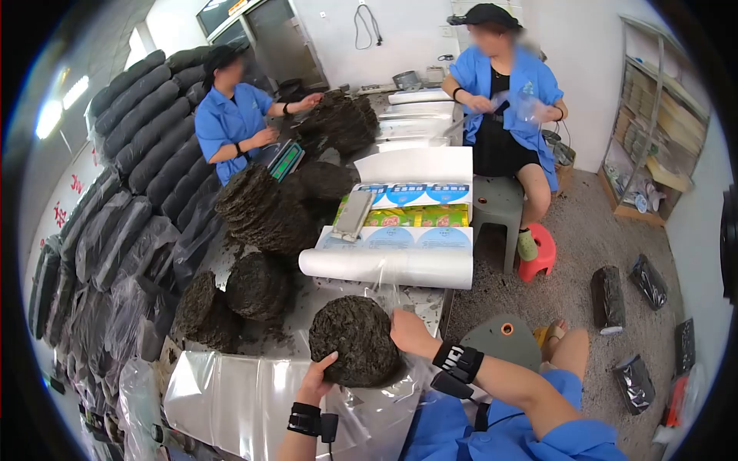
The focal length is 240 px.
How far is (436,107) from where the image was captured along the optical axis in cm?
116.4

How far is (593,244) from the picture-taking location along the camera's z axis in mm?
1105

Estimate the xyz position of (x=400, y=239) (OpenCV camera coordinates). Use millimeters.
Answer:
(61, -12, 674)

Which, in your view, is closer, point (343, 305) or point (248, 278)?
point (343, 305)

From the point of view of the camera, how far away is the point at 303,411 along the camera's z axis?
1.248 ft

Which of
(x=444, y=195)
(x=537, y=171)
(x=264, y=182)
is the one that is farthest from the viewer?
(x=537, y=171)

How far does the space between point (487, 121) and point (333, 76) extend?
54.93 inches

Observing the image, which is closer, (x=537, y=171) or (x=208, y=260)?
(x=537, y=171)

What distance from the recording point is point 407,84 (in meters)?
1.369

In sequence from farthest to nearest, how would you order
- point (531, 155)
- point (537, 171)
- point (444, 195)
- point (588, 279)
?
point (588, 279), point (531, 155), point (537, 171), point (444, 195)

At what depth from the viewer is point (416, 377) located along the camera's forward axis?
1.582 ft

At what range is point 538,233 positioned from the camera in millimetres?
1136

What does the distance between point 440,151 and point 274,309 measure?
73.3 centimetres

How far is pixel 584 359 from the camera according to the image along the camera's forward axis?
376 millimetres

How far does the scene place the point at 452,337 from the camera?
1.136 metres

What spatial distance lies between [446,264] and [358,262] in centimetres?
21.6

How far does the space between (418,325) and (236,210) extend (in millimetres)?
543

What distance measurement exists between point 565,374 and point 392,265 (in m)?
0.544

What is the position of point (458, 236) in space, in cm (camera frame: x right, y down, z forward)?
(21.9, -2.2, 63.2)

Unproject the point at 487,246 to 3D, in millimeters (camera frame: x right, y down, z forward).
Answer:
(727, 17, 1475)

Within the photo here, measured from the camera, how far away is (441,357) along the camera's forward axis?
1.182 ft

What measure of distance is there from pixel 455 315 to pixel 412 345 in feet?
2.994
